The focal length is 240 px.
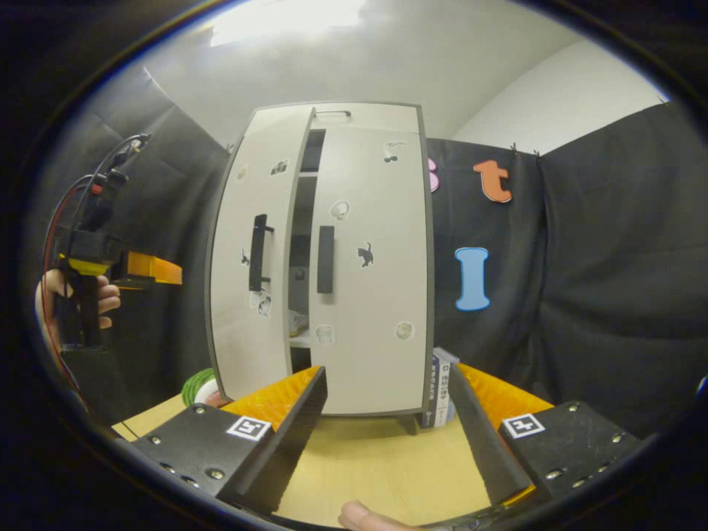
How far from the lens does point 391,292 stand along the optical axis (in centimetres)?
51.4

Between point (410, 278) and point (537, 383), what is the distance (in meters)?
1.16

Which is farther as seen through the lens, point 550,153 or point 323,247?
point 550,153

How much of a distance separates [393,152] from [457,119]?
80.78 inches

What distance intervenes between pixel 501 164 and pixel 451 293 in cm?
89.5

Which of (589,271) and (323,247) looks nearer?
(323,247)

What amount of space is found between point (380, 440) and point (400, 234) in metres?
0.63

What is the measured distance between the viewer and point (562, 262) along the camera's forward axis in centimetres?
84.7

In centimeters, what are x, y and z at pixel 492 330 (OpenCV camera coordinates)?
(67.3, 36.4, 98.2)

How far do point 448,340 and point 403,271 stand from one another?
697 millimetres

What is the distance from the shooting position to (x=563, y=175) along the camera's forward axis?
2.698 feet

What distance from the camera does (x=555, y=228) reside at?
0.90 m

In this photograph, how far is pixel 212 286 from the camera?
56.0 cm

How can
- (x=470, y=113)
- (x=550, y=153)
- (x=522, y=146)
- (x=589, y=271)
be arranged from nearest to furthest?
(x=589, y=271), (x=550, y=153), (x=522, y=146), (x=470, y=113)

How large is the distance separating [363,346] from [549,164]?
1503 mm

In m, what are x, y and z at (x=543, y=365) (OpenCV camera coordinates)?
(0.986, 0.612, 0.851)

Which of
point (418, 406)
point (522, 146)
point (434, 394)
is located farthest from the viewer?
point (522, 146)

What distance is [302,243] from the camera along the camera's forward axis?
0.84 m

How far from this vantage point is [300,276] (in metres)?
0.83

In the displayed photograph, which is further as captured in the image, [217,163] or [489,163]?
[217,163]

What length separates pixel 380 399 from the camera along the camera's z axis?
485mm

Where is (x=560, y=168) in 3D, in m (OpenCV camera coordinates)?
(1.130, -0.650, 0.843)

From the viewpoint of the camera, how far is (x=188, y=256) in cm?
105.5
